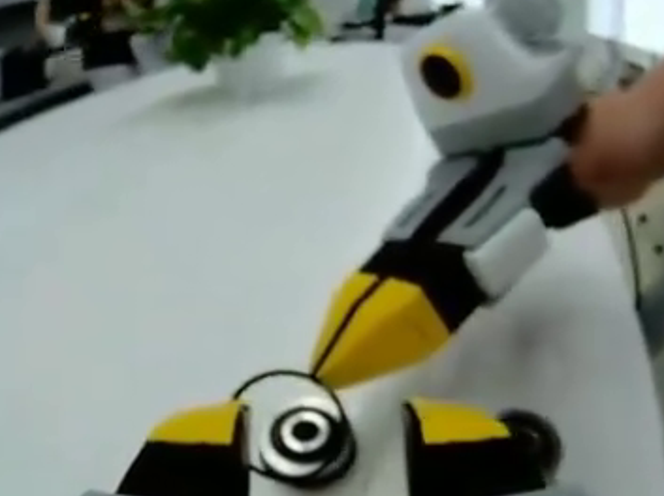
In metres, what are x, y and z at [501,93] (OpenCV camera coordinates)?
(0.070, -0.063, 0.145)

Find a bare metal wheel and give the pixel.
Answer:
(529, 440)

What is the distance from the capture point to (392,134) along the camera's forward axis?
0.521m

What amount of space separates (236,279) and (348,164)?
216mm

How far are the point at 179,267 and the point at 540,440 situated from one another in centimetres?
25.7

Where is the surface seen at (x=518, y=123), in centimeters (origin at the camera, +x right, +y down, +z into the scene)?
(8.0, -5.2, 15.1)

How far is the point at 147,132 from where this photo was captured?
1.896 ft

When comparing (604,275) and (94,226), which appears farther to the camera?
(94,226)

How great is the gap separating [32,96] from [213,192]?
191.4cm

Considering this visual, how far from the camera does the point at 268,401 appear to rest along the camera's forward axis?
192 millimetres

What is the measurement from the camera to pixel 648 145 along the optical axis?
0.486 ft

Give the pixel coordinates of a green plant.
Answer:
(234, 12)

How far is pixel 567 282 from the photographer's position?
0.261 metres

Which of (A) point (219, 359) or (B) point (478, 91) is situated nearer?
(B) point (478, 91)

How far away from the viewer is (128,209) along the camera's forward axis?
36.0 cm

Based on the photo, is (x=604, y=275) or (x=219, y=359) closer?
(x=219, y=359)

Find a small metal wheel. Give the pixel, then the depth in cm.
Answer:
(305, 440), 15.4 cm

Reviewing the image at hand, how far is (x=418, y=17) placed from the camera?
3.194m

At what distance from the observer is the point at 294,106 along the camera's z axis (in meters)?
0.654

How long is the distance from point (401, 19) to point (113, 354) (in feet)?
12.226
